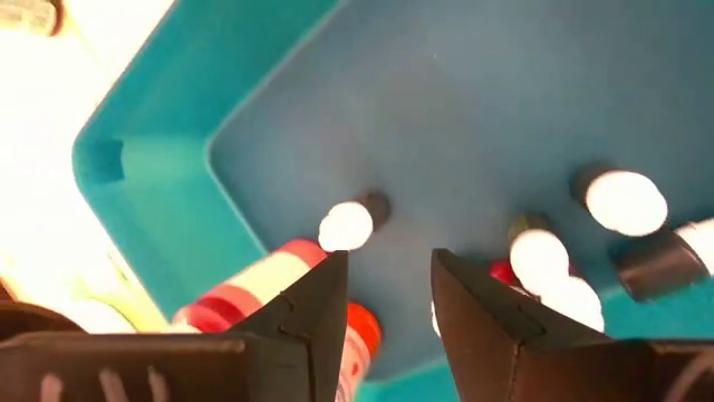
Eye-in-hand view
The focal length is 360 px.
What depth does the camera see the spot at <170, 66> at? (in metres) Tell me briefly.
Along the camera's viewing axis, the spot at <170, 66> is 0.136 metres out.

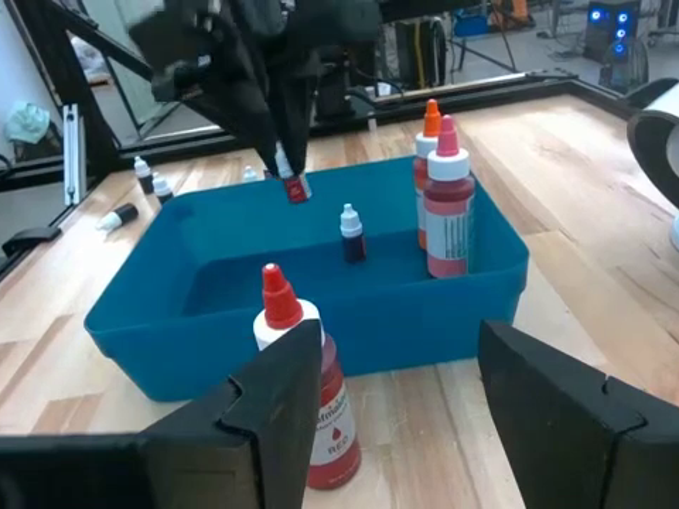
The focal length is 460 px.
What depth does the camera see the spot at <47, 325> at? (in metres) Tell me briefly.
Along the camera's viewing axis, the spot at <47, 325> is 0.394 metres out.

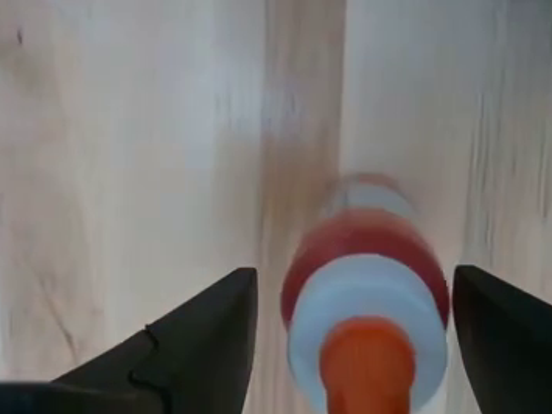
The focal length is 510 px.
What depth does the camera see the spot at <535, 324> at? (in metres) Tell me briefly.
Along the camera's viewing axis, the spot at <535, 324> is 0.074 metres out.

